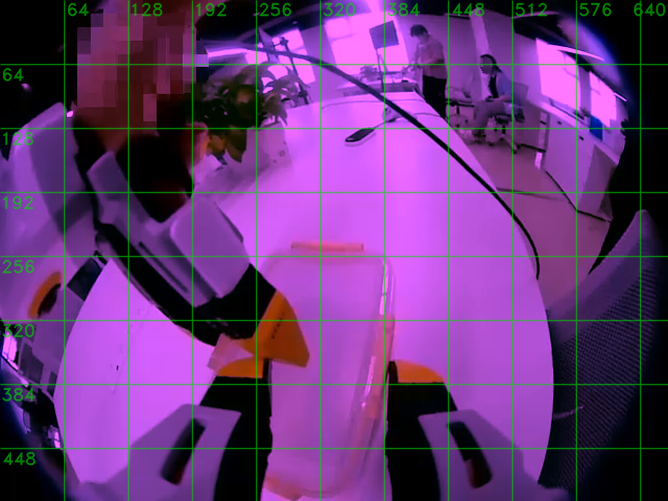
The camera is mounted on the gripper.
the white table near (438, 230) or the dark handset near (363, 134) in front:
white table
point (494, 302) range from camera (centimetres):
17.6
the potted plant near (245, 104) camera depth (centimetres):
37.7
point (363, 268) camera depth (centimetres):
24.5
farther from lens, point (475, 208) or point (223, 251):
point (475, 208)
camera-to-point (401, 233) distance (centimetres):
26.8
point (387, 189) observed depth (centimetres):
33.9
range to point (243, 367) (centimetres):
9.0
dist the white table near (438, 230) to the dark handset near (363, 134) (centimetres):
41.2
